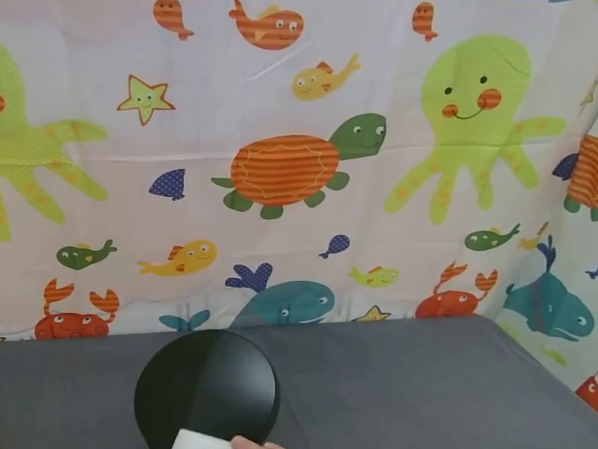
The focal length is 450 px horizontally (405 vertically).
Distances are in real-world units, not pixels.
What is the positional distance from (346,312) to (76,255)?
0.453 m

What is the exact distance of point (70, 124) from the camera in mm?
498

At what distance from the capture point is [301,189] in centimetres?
64.7

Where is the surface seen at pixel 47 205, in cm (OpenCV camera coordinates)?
(-32.1, -2.9, 53.4)

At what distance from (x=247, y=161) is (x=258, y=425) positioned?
0.370m

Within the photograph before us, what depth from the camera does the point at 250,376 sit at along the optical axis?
14.64 inches

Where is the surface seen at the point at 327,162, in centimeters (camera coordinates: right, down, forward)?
(3.5, -9.1, 64.0)

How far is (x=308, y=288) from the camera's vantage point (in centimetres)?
74.1

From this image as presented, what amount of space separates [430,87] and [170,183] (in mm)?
355

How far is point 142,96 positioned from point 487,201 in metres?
0.526

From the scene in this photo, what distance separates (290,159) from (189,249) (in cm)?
19.7

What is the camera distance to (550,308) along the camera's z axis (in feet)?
2.966

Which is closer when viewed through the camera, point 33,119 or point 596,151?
point 33,119

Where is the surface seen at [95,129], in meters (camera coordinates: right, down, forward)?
(-0.240, -0.127, 0.512)

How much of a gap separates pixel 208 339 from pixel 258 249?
0.279m

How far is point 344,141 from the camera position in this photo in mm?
633

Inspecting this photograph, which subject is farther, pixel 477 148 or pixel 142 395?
pixel 477 148

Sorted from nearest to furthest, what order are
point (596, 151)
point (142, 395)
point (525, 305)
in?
point (142, 395) → point (596, 151) → point (525, 305)

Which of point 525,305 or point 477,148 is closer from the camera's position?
point 477,148

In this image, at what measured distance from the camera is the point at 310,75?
571 millimetres

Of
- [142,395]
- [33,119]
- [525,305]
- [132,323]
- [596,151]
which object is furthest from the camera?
[525,305]

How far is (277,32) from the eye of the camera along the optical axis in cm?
53.2

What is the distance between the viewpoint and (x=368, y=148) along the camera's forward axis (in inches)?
25.10
